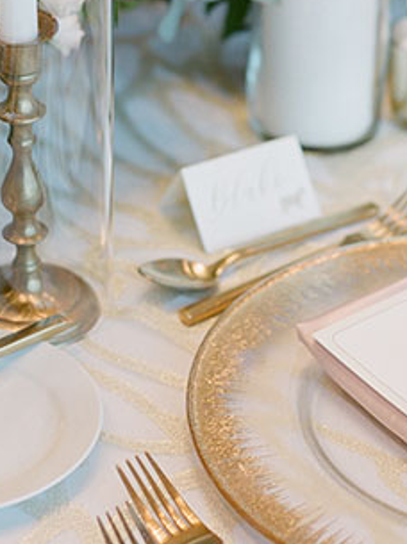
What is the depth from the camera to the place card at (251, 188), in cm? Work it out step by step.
Edge pixels: (190, 213), (310, 174)
True size parallel to the image plane ≈ 9.1 cm
Size in the image = √((310 - 190)² + (213 - 174)²) = 126 px
Focal length ≈ 1620 px
Distance from the camera = focal length · true size / size in the image = 1620 · 9.1 / 126 = 117.0 cm
